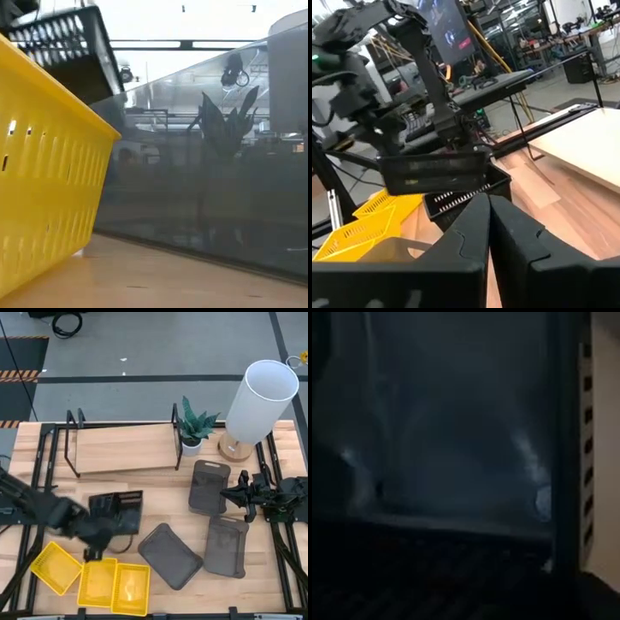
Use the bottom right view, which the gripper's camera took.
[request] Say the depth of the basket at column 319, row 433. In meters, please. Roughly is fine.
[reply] Approx. 0.18 m
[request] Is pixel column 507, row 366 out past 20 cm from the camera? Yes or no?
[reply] No
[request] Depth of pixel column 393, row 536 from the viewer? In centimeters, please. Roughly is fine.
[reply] Approx. 17 cm
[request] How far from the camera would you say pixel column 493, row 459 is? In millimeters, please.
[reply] Approx. 154 mm
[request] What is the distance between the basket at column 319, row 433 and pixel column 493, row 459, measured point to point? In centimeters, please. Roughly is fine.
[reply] Approx. 6 cm
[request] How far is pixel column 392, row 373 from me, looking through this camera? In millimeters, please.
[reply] Approx. 163 mm
